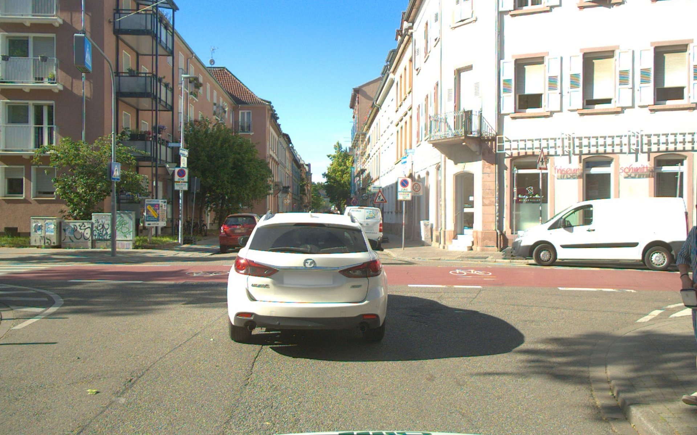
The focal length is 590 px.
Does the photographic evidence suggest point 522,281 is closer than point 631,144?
Yes

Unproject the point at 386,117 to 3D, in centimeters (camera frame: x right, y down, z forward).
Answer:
(274, -791, 5067)

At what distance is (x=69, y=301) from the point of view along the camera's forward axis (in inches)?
364

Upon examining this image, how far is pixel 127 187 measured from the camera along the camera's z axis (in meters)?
22.7

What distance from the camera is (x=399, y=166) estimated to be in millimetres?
40685

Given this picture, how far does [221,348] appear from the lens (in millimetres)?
5870

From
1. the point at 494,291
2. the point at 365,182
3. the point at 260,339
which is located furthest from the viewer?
the point at 365,182

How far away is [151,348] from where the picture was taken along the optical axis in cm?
638

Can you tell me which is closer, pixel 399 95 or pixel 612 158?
pixel 612 158

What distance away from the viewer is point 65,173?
25.9 m

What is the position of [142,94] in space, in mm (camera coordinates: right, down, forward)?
(-9883, -5302, 27311)

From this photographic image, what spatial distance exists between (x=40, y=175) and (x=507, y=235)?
20501mm

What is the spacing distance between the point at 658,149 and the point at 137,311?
18837 millimetres

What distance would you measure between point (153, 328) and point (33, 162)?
59.0 ft

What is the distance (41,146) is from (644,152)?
25.3 m

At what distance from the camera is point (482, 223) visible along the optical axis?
22882mm

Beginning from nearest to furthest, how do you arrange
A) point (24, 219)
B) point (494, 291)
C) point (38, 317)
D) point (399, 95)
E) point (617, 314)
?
point (38, 317) < point (617, 314) < point (494, 291) < point (24, 219) < point (399, 95)

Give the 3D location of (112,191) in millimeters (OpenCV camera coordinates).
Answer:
(-9979, -883, 24217)

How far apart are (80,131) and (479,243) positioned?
17.9m

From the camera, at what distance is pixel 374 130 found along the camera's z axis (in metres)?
61.6

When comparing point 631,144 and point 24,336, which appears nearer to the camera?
point 24,336

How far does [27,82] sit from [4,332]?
23094mm

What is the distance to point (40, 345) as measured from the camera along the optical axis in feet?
21.1
